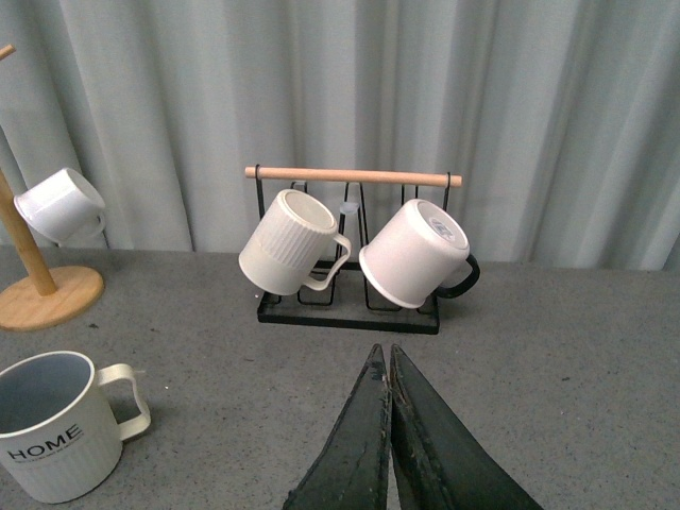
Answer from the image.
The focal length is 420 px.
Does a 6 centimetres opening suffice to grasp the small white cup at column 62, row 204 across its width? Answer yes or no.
no
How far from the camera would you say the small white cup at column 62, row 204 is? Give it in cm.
49.3 centimetres, roughly.
